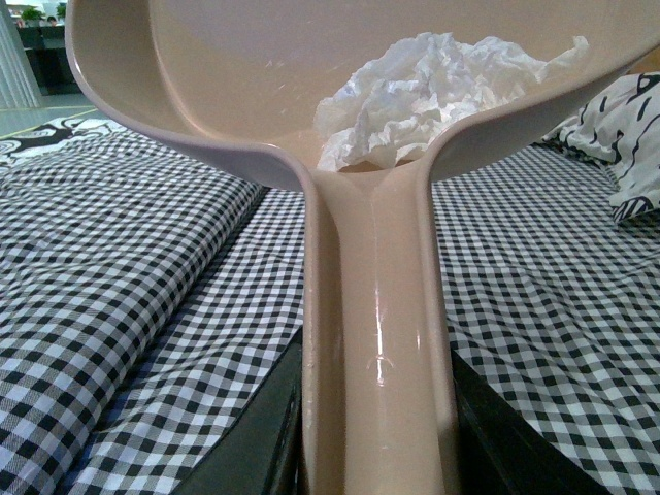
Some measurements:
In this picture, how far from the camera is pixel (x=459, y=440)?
approximately 75 mm
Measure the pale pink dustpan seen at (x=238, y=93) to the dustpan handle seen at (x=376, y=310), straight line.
approximately 143 mm
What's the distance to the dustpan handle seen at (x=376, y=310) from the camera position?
approximately 88 mm
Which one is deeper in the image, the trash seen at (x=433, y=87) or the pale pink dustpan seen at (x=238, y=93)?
the pale pink dustpan
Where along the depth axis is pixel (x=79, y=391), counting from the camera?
approximately 343 mm
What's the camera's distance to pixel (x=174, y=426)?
approximately 363 mm
